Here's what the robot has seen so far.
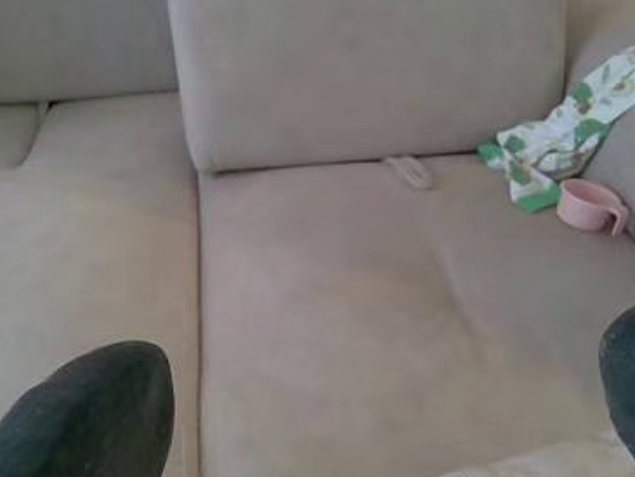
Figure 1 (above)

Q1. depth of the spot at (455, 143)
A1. 40.4 inches

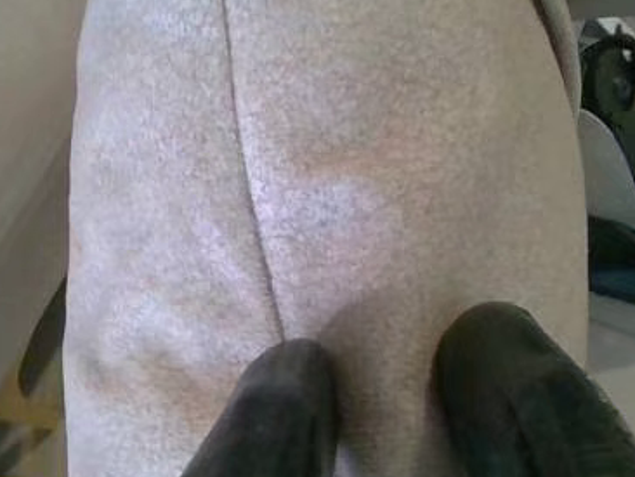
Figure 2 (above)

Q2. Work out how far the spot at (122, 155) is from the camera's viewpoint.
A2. 4.8 inches

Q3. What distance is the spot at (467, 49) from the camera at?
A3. 4.5 inches

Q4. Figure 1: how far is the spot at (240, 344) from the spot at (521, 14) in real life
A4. 24.3 inches

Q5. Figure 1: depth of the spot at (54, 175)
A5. 39.9 inches

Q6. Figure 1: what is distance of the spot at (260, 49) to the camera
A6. 37.6 inches

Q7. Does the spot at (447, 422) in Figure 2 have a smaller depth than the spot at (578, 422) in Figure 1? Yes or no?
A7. Yes

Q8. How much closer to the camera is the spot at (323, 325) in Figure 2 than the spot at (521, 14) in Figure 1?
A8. 35.0 inches

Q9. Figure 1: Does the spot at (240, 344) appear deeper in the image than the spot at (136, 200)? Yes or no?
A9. No

